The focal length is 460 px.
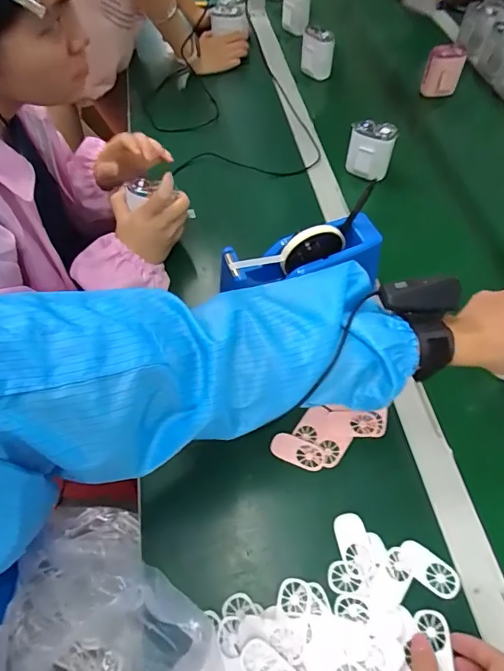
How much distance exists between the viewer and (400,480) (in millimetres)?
487

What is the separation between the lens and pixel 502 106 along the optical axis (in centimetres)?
93.5

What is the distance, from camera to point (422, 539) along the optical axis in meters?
0.455

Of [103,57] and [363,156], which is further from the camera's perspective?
[103,57]

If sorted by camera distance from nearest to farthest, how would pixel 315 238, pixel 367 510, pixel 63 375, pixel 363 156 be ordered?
pixel 63 375 < pixel 367 510 < pixel 315 238 < pixel 363 156

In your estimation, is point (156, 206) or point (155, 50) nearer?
point (156, 206)

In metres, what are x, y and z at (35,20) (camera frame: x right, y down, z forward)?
(-0.186, -0.270, 0.395)

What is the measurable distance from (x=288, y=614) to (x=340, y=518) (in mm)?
102

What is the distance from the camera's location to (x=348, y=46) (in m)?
1.354

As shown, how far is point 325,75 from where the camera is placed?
3.155 ft

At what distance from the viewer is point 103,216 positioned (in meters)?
0.730

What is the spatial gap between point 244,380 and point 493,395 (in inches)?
15.51

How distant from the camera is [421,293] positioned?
429 mm

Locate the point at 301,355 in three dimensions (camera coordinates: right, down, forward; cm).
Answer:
(4.1, 1.7, 38.5)

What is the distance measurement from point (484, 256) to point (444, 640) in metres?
0.775

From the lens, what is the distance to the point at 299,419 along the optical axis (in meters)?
0.520

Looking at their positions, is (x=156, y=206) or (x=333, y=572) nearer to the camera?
(x=333, y=572)

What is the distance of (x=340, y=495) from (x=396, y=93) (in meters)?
1.227

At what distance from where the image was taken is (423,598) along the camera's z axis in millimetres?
422

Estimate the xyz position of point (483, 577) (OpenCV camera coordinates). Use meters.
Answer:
(0.219, 0.229, 0.437)

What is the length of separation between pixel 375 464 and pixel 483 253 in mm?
658

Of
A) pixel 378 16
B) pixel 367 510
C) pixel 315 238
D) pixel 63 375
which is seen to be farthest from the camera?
pixel 378 16

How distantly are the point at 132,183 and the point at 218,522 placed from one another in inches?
17.10
